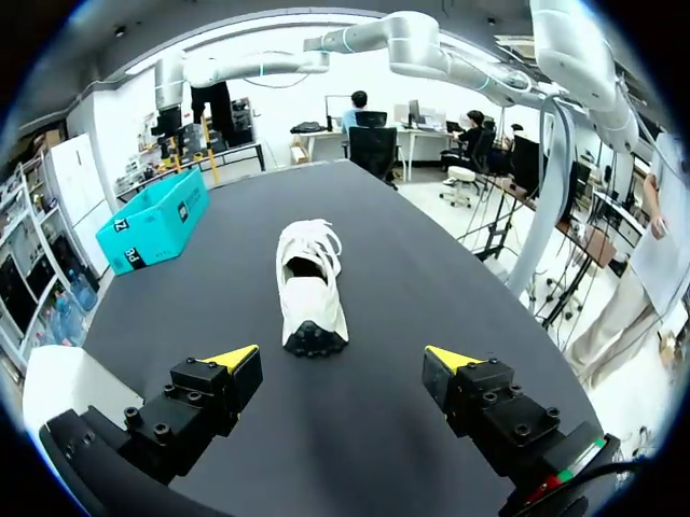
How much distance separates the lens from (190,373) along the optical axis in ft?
0.203

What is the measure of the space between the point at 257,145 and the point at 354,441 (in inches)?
116.36

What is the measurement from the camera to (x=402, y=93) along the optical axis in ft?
9.141

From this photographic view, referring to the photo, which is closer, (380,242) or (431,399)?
(431,399)

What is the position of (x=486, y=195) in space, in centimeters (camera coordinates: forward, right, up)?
(278.9, 213.4, 101.8)

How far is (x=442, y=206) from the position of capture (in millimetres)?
2427

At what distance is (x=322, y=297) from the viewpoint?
0.251m

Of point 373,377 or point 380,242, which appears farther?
point 380,242

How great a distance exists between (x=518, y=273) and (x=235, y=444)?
39.04 inches

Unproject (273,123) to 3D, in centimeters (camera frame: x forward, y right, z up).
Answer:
(259.3, -95.7, 193.2)

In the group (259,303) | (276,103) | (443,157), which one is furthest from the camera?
(443,157)

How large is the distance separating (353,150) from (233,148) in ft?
4.975

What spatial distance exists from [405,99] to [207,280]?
3.858 meters

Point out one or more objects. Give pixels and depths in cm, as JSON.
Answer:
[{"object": "shoe", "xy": [309, 291], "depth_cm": 24.3}]

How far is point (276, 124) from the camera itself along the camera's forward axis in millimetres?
2618

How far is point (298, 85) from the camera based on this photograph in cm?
235.8

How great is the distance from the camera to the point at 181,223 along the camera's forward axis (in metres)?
0.530

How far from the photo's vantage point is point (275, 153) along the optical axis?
2.875 meters
